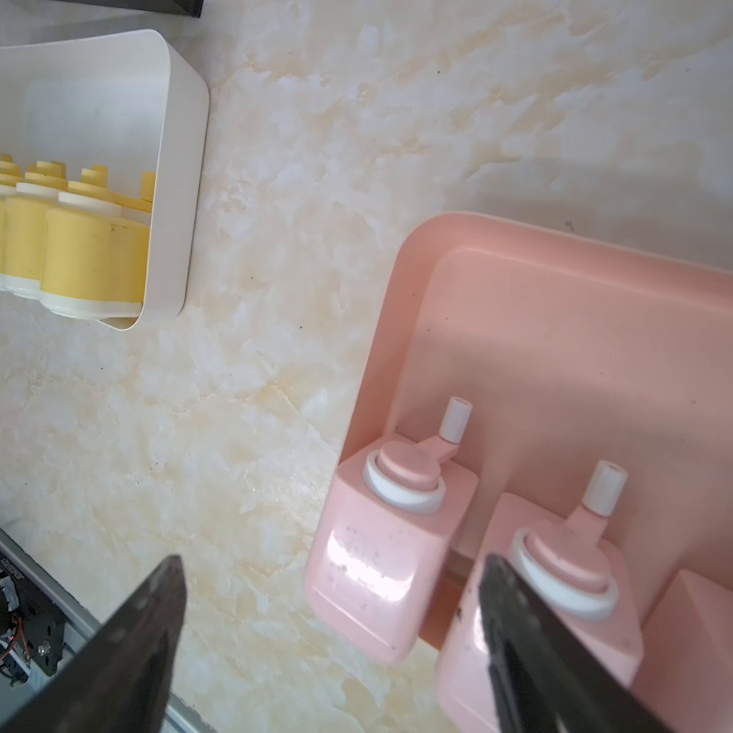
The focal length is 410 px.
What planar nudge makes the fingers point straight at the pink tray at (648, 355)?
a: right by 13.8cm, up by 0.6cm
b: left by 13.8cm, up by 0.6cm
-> a: right by 13.8cm, up by 0.6cm
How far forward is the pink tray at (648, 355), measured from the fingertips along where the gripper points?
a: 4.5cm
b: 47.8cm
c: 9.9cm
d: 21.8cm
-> c: 9.9cm
